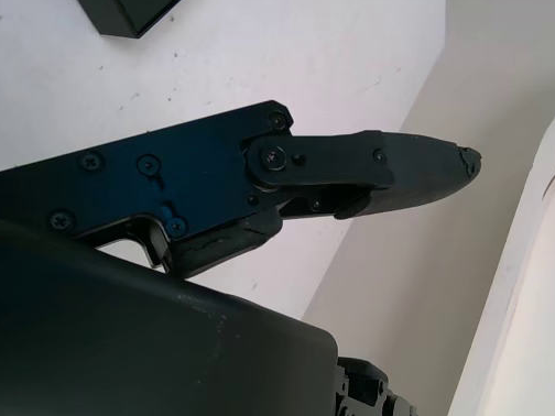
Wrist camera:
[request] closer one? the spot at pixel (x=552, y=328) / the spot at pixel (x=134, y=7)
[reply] The spot at pixel (x=134, y=7)
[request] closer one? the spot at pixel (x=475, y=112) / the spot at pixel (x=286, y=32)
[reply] The spot at pixel (x=286, y=32)
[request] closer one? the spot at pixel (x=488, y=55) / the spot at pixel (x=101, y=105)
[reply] The spot at pixel (x=101, y=105)
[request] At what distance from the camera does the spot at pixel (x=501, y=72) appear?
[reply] 122.3 centimetres
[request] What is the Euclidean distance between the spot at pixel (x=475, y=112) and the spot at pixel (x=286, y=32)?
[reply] 91.4 centimetres
